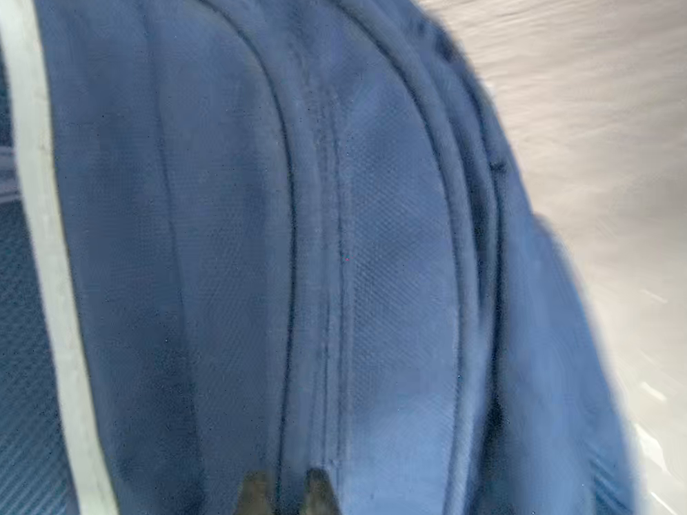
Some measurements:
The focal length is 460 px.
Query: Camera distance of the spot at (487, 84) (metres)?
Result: 0.194 m
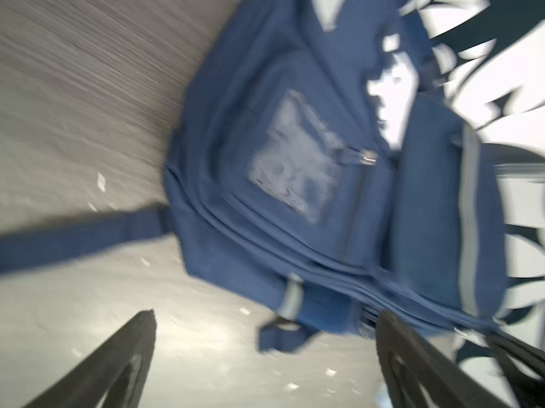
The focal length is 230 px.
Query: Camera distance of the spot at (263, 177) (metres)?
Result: 0.164 m
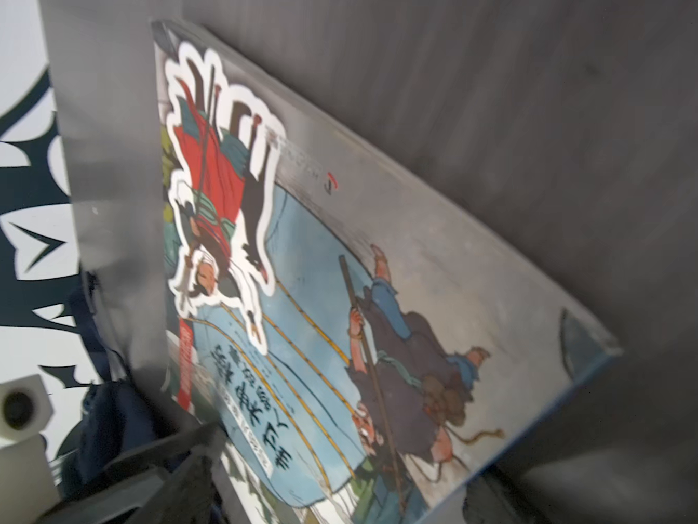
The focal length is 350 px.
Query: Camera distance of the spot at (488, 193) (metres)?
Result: 0.073 m
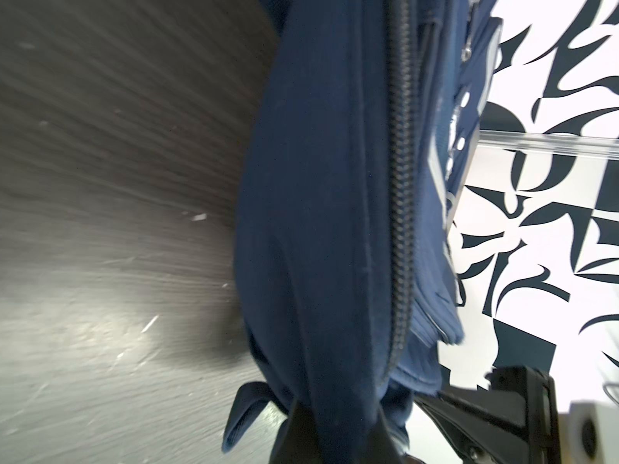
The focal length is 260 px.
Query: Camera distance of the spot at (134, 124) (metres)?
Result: 0.114 m
